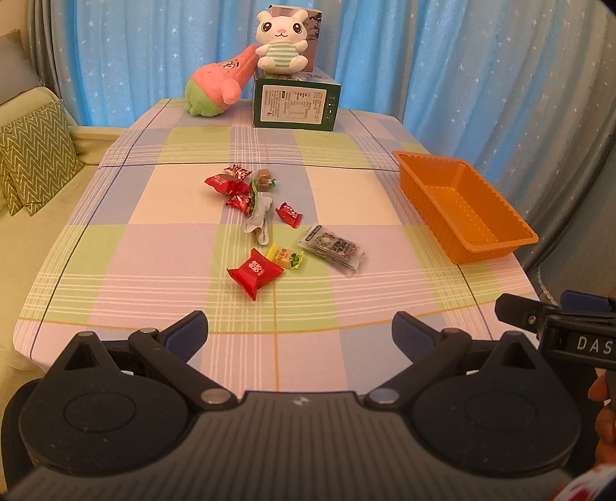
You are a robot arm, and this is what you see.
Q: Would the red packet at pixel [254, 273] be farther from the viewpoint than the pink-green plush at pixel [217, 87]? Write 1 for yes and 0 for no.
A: 0
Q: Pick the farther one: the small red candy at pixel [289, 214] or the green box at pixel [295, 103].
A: The green box
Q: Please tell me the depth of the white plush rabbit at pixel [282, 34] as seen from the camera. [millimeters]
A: 548 mm
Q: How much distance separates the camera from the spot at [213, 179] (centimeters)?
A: 43.7 cm
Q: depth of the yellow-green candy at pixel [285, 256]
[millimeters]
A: 369 mm
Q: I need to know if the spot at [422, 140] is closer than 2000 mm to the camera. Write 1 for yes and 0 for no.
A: 1
